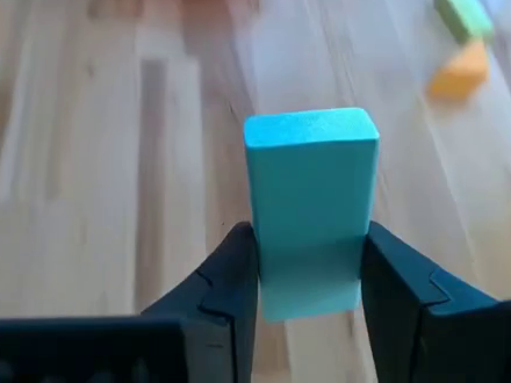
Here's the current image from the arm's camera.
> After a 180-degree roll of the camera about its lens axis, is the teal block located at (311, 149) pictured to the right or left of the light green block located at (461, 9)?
Right.
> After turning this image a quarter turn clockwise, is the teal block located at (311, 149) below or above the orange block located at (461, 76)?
Above.
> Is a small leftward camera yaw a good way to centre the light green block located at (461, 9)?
No.
